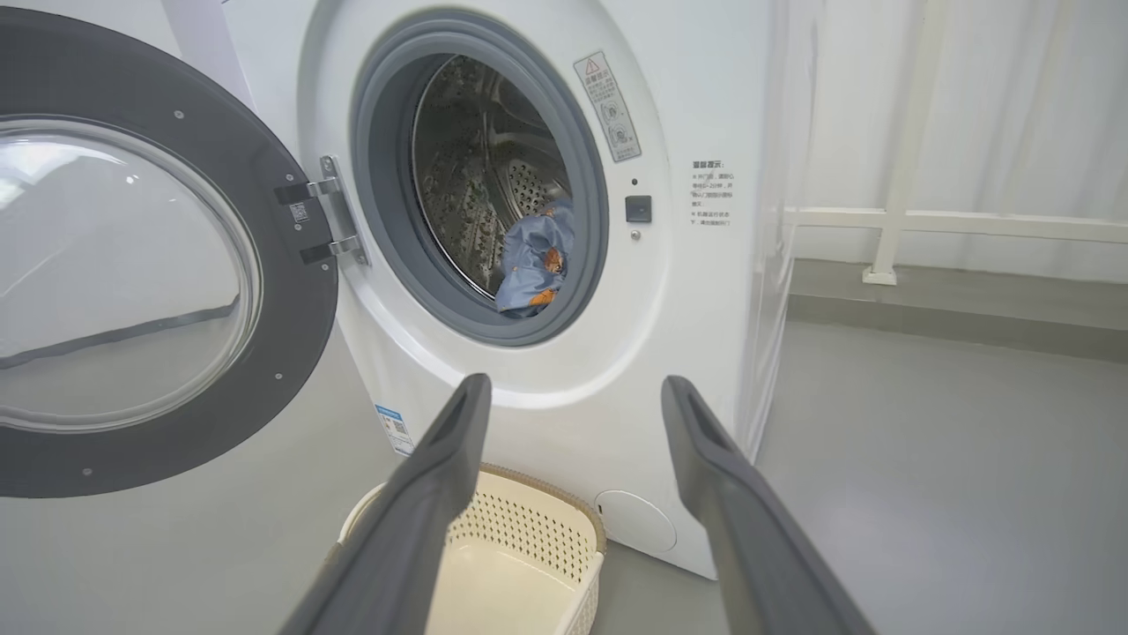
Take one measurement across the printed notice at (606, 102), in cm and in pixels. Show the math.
Actual span ~ 8.0 cm
Opposite edges: (587, 56), (630, 158)
Span in pixels = sqrt((630 - 587)**2 + (158 - 56)**2) = 111 px
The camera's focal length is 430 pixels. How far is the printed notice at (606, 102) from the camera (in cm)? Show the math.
Depth = focal length * actual span / span in pixels = 430 * 8.0 / 111 = 31.0 cm
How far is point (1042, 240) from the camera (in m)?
0.94
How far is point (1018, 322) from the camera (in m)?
0.85
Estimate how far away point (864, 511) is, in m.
0.60
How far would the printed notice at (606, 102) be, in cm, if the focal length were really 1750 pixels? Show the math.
Depth = focal length * actual span / span in pixels = 1750 * 8.0 / 111 = 126.1 cm
